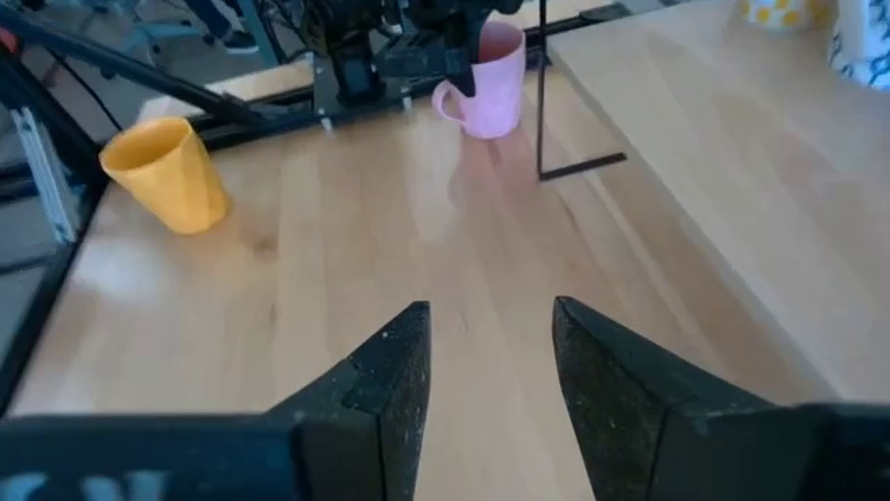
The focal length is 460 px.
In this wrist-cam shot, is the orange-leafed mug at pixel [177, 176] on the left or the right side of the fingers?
left
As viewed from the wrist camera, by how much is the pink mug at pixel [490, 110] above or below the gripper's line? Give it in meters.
up by 0.025
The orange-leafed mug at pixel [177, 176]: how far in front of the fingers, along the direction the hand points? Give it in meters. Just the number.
0.332
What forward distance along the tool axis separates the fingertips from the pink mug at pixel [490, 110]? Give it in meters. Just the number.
0.410
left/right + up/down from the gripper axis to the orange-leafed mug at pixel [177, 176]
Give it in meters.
left by 0.268 and down by 0.029
